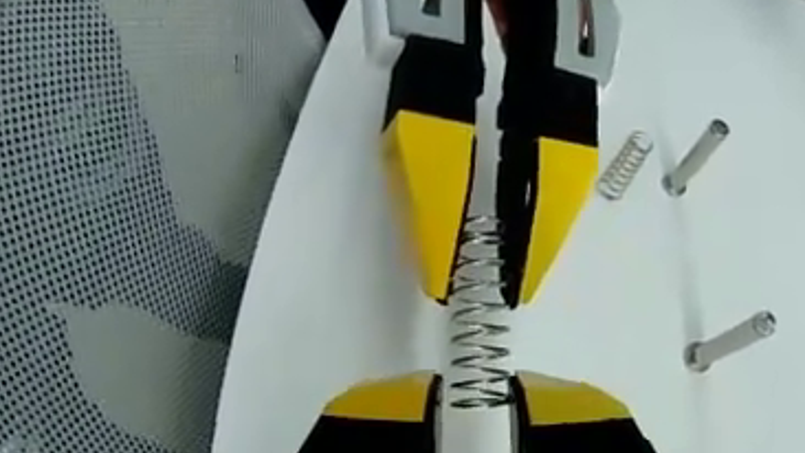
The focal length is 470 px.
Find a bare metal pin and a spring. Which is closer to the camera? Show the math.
Bare metal pin: pixel (759, 326), depth ≈ 16.3 cm
Spring: pixel (480, 293), depth ≈ 12.6 cm
Comparison: 12.6 < 16.3
Answer: spring
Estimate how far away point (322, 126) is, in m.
0.269
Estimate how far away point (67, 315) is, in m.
0.138
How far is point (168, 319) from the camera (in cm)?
18.7
